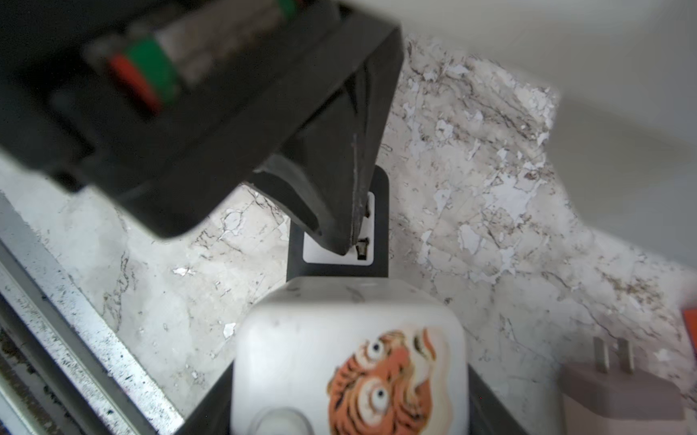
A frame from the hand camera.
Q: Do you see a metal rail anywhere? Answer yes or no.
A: Yes
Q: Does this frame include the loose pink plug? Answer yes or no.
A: Yes
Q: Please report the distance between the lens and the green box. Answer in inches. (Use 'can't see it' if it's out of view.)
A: can't see it
